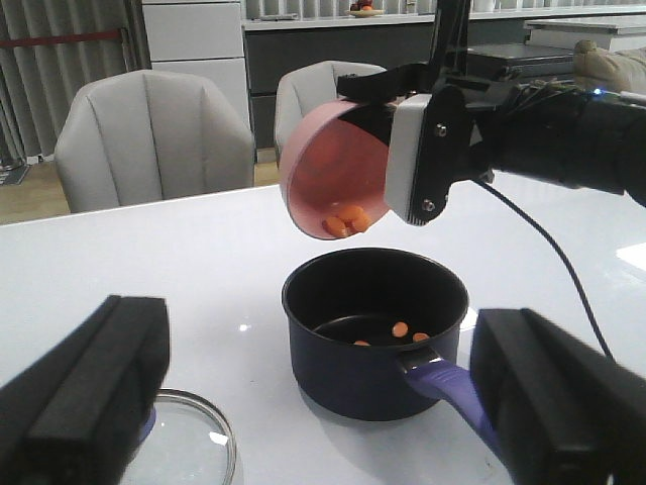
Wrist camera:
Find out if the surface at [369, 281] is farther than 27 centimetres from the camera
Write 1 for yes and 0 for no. 1
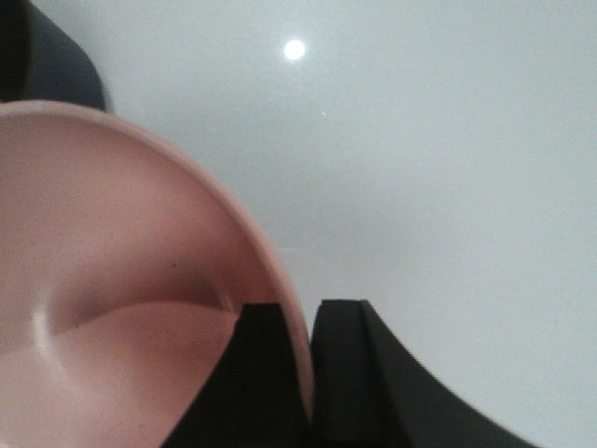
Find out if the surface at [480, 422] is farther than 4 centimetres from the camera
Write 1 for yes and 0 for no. 1
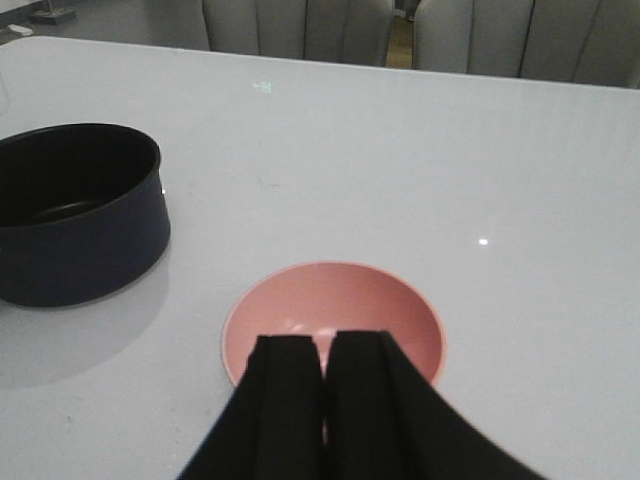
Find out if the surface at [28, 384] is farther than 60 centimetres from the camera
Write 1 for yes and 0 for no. 0
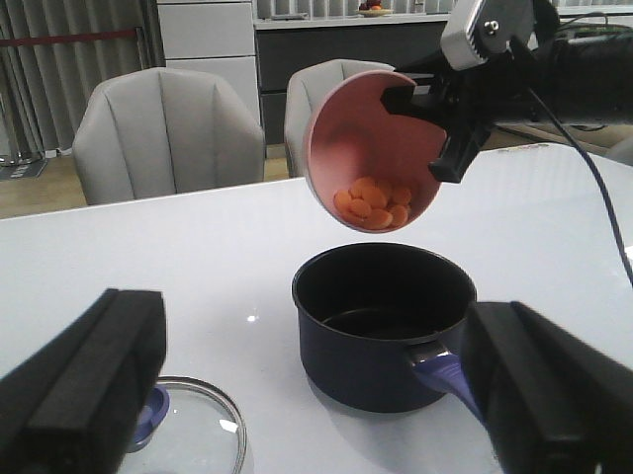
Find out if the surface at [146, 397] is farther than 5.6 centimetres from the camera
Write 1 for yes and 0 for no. 1
